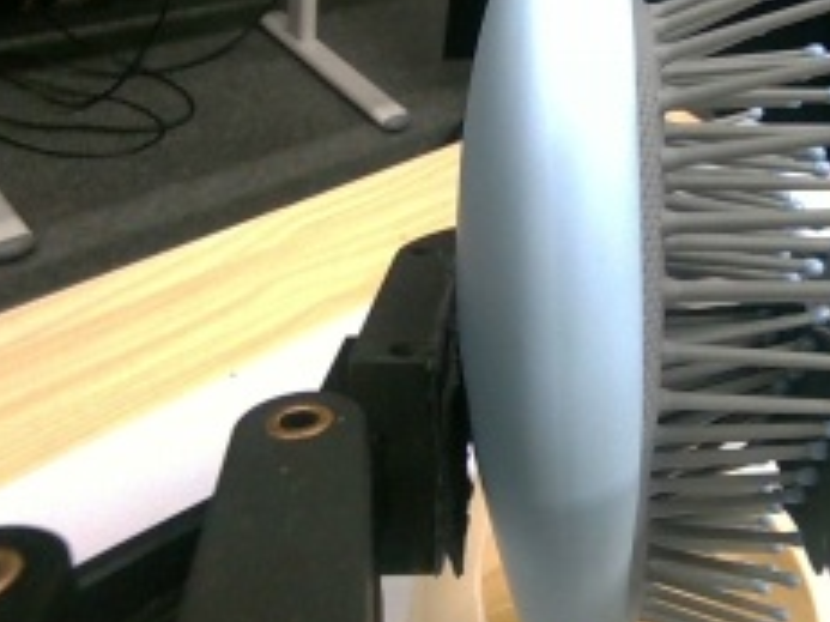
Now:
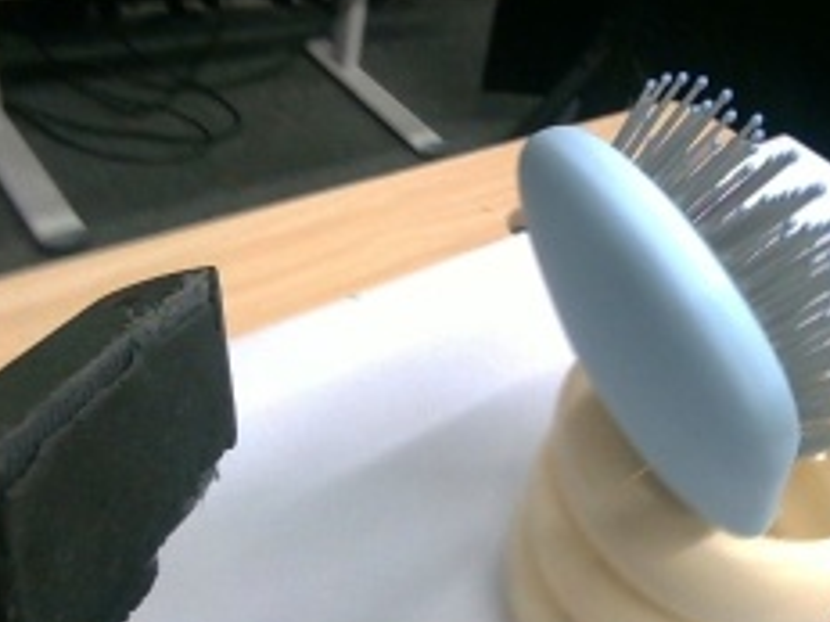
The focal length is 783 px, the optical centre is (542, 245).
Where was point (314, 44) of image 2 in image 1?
[268, 17]
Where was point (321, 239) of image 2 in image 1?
[209, 292]
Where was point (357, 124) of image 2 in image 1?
[318, 100]
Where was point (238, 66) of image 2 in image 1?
[189, 46]
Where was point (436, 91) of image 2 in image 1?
[399, 59]
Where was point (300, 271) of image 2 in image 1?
[181, 336]
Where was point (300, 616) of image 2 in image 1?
out of view
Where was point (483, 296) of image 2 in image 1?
hidden
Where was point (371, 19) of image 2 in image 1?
out of view
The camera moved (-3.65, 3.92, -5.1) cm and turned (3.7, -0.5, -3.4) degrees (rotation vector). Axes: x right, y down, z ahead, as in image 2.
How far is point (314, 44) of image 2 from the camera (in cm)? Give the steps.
Match in image 1: (268, 17)
Lens distortion: small
With the camera's turn undone = (268, 17) rotated by (-3.7, 0.5, 3.4) degrees = (292, 56)
Shift in x = 292 − 314 = -22 px
Pixels from centre = 292 − 542 = -250 px
Depth = (focal length × move right − pixels from centre × move ahead) / shift = (783 × (-3.65) − (-250) × (-5.1)) / (-22) = (-2857.95 − 1275) / (-22) = -4132.95 / (-22) = 187.9 cm
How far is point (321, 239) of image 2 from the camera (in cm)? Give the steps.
Match in image 1: (209, 292)
Lens distortion: small
With the camera's turn undone = (209, 292) rotated by (-3.7, 0.5, 3.4) degrees = (212, 323)
Shift in x = 212 − 321 = -109 px
Pixels from centre = 212 − 542 = -330 px
Depth = (focal length × move right − pixels from centre × move ahead) / shift = (783 × (-3.65) − (-330) × (-5.1)) / (-109) = (-2857.95 − 1683) / (-109) = -4540.95 / (-109) = 41.7 cm
